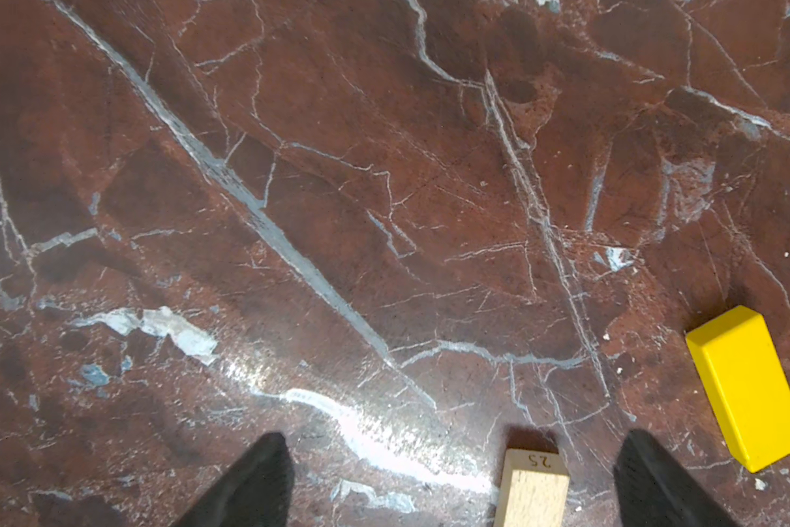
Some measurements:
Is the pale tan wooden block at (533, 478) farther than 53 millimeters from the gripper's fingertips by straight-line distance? Yes.
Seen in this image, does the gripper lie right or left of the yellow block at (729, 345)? Left.
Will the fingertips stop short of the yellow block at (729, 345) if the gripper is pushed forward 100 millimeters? No.
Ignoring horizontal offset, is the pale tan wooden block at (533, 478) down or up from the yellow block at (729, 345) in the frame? Down.
